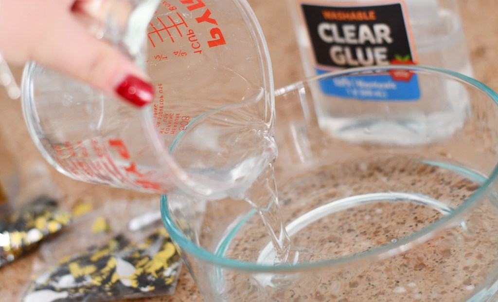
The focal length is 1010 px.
What is the true length of the blue label stripe at <371, 87>, not its size in pixels? I need it in cm. Number only. 5.6
Depth reading at the blue label stripe at <371, 87>? I need it in cm. Number only. 56.5
